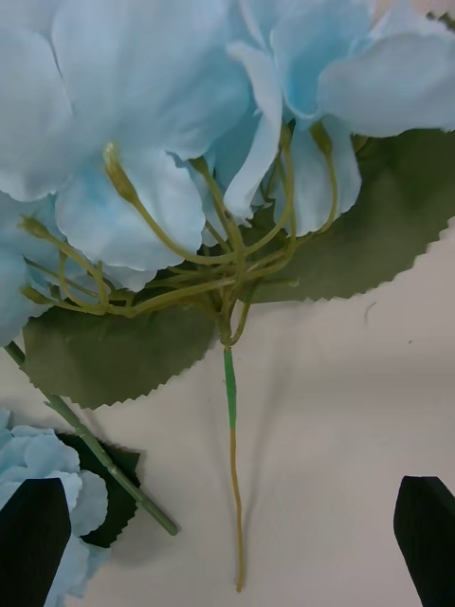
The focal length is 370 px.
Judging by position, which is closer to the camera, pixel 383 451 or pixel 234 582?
pixel 383 451

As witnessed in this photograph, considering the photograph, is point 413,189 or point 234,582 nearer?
point 413,189

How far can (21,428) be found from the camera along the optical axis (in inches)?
8.72

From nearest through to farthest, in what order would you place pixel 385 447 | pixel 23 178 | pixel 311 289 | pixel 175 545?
pixel 23 178, pixel 311 289, pixel 385 447, pixel 175 545

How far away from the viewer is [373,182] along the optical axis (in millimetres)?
135

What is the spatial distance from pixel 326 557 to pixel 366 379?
124mm

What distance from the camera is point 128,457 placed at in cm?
21.8

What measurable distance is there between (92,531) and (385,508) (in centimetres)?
17.2

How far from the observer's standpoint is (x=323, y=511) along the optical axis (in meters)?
0.20

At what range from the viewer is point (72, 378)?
163 millimetres

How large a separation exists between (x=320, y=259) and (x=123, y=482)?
0.17m

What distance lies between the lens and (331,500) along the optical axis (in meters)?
0.20

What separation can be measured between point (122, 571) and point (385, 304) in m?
0.27

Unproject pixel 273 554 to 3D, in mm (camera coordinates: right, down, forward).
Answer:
(31, 153, 225)

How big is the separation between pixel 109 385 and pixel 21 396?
0.300ft

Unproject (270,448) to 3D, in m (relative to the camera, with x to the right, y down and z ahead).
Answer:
(0.025, 0.075, 0.195)

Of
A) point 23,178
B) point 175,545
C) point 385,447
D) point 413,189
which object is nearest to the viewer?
point 23,178

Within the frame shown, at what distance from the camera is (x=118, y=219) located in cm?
9.3

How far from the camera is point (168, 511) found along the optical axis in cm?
23.2

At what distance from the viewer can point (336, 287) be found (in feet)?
0.51

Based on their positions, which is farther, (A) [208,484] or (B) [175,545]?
(B) [175,545]

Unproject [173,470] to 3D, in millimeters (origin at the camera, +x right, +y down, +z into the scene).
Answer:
(-29, 97, 217)

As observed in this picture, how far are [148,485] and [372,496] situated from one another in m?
0.13
